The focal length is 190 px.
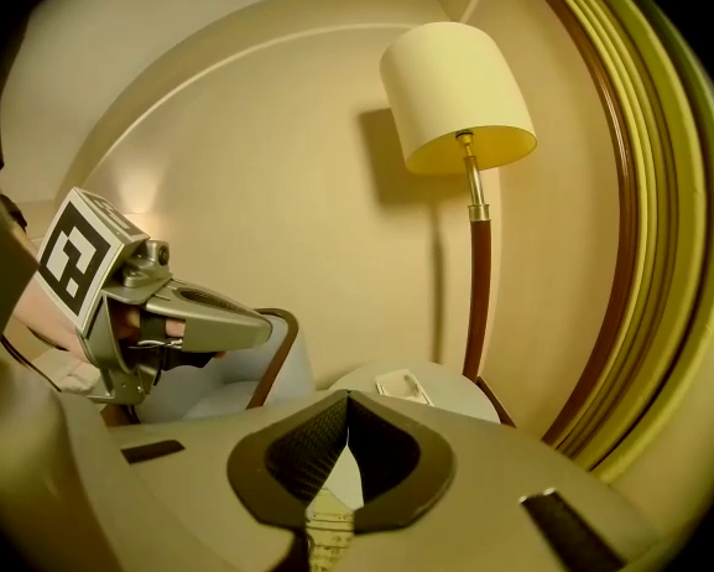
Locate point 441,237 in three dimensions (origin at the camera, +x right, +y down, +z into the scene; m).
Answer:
(0.377, -0.220, 0.791)

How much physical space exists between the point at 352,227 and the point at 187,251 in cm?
90.0

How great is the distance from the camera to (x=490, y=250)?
526 mm

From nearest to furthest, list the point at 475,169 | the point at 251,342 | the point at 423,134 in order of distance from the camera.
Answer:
the point at 251,342
the point at 423,134
the point at 475,169

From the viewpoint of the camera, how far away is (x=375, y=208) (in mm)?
758

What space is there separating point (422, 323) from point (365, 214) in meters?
0.59

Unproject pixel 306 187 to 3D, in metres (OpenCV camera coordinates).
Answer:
(-0.212, -0.421, 0.729)

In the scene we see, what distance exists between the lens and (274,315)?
32.13 inches

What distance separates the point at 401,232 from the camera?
0.79m

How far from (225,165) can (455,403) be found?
1.29m

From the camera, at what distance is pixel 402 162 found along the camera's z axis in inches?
27.67

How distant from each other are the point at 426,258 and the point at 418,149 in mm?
480

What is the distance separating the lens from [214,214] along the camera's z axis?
0.75 metres

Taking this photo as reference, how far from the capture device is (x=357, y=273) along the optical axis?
2.740 feet

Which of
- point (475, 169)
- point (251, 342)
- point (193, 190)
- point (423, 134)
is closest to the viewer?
point (251, 342)

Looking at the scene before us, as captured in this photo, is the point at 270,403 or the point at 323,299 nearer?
the point at 270,403

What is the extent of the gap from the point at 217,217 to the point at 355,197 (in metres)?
0.67

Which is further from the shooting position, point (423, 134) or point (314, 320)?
point (314, 320)

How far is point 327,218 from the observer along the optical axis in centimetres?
76.8

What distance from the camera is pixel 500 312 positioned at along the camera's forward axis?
0.85 m

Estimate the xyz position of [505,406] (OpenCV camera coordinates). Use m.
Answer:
(0.808, 0.634, 0.743)

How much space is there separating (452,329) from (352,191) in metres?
0.84

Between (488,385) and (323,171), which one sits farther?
(488,385)
